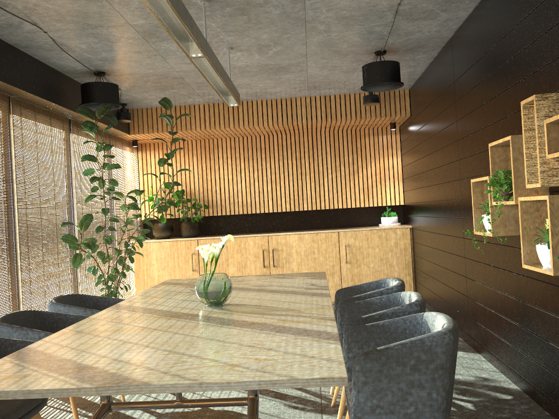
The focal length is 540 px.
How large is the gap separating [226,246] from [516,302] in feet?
18.7

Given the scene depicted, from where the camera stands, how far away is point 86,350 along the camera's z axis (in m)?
2.99

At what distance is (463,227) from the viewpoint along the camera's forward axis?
6098 mm

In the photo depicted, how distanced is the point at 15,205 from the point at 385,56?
4667mm

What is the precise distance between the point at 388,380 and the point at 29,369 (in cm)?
185

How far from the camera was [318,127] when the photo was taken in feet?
30.8

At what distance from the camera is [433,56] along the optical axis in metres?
6.89

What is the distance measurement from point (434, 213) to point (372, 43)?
2566 millimetres

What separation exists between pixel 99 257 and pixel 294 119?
12.3ft

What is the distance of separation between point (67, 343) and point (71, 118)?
4.93m

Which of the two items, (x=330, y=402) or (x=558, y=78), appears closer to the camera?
(x=558, y=78)

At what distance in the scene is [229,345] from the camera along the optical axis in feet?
9.56

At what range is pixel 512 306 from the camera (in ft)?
15.4

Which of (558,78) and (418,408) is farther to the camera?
(558,78)

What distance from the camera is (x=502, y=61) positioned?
4.59 metres

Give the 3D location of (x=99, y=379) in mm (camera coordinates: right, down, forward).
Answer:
(-800, 756, 2426)

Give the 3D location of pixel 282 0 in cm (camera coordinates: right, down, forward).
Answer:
(3, -185, 480)

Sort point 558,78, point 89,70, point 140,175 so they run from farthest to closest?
point 140,175 → point 89,70 → point 558,78

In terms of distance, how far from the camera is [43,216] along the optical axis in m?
6.50

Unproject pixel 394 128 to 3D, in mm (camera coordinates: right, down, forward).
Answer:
(1980, -1398, 9380)

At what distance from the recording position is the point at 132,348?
2987mm

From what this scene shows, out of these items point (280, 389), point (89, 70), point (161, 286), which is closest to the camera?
point (280, 389)
